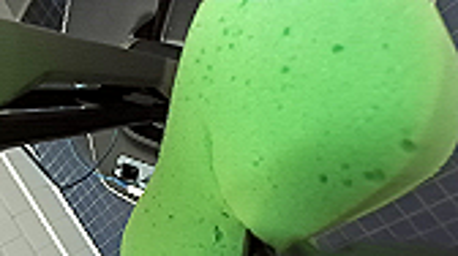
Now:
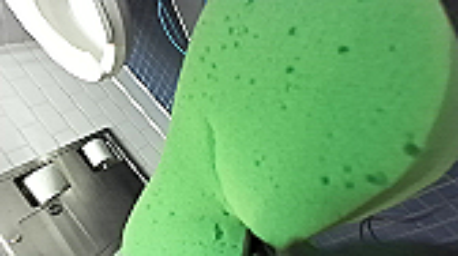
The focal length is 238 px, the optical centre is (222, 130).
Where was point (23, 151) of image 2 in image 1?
out of view
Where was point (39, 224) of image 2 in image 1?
out of view
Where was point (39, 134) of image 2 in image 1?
out of view
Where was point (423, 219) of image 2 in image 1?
out of view
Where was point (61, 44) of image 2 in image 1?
out of view
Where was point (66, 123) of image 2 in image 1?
out of view
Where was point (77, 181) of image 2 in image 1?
out of view
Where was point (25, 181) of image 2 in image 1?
out of view
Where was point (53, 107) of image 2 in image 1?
out of view
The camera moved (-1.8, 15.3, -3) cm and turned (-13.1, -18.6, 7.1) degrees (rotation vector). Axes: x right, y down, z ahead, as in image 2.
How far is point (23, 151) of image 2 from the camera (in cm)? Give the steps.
Match in image 1: out of view, so can't triangulate
Depth ≈ 89.1 cm
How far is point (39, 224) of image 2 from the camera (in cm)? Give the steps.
Match in image 1: out of view, so can't triangulate
Depth ≈ 79.7 cm
